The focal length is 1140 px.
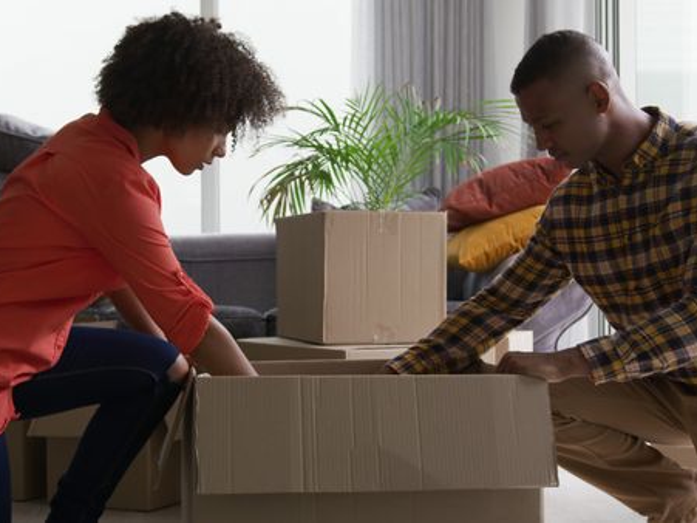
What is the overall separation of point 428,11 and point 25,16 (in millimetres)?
2066

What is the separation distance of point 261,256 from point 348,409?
2.84 metres

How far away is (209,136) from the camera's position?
1540mm

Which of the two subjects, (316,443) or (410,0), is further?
(410,0)

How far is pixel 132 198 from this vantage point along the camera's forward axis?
1416 millimetres

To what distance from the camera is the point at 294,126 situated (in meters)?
5.56

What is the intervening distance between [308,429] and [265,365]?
1.54ft

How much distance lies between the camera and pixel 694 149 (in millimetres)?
1681

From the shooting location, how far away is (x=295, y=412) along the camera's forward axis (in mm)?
1157

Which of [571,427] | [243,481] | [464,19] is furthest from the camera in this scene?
[464,19]

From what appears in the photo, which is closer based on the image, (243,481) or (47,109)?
(243,481)

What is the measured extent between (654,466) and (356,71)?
12.1ft

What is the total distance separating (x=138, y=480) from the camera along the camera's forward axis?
8.55 ft

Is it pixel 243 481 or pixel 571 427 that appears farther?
pixel 571 427

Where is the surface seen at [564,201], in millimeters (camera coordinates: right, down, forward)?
(344, -95, 1820)

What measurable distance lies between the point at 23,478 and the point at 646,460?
1.56 meters

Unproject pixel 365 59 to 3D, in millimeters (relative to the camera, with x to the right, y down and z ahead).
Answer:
(78, -926, 5243)

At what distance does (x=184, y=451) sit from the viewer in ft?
4.36

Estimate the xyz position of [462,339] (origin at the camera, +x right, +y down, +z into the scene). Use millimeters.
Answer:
(174, 119, 1744)

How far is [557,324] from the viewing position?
131 inches

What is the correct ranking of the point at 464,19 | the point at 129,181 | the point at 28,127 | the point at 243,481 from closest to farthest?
1. the point at 243,481
2. the point at 129,181
3. the point at 28,127
4. the point at 464,19

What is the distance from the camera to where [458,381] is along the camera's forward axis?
1181 millimetres

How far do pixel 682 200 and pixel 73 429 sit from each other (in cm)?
149
